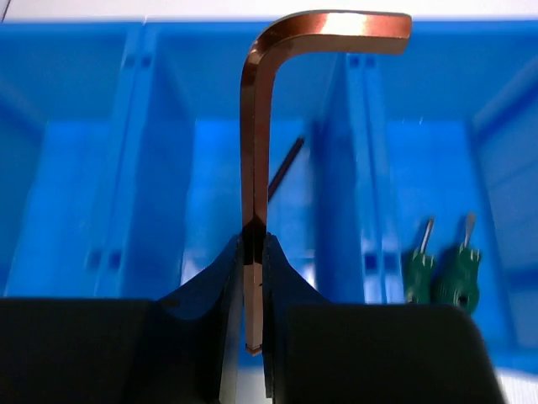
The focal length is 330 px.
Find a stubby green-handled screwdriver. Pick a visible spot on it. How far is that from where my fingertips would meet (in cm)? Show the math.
Where the fingertips would meet: pixel (255, 243), depth ≈ 14.9 cm
Stubby green-handled screwdriver: pixel (419, 265), depth ≈ 25.6 cm
Ahead = object depth - fingertip depth = 25.6 - 14.9 = 10.7 cm
Right of the fingertips ≈ 12.3 cm
Down from the fingertips ≈ 2.9 cm
Distance = sqrt(ahead^2 + right^2 + down^2) = sqrt(10.7^2 + 12.3^2 + 2.9^2) = 16.6 cm
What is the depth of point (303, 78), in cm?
26.8
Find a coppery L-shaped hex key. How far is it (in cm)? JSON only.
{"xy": [311, 31], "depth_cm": 8.9}
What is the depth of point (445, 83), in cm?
27.3
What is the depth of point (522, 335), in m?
0.254
